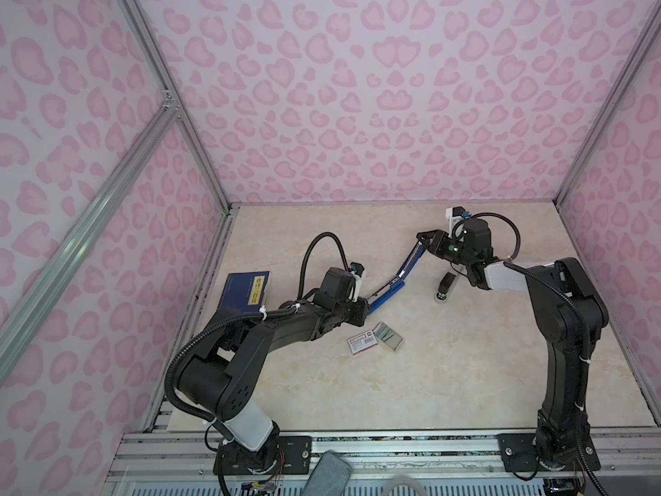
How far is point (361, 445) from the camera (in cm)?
77.1
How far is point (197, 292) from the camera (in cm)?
105.4
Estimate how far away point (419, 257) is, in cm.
99.7
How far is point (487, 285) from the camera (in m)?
0.789
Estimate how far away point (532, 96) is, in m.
0.970
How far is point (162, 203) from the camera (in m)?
0.925
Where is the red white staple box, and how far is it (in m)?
(358, 343), 0.899 m
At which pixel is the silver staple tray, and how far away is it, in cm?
(382, 330), 92.7 cm
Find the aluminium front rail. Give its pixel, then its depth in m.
(651, 452), 0.763 m
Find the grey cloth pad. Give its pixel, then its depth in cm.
(330, 467), 70.5 cm
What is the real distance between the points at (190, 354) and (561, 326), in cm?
55.0
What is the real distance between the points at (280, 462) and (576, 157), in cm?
118.0
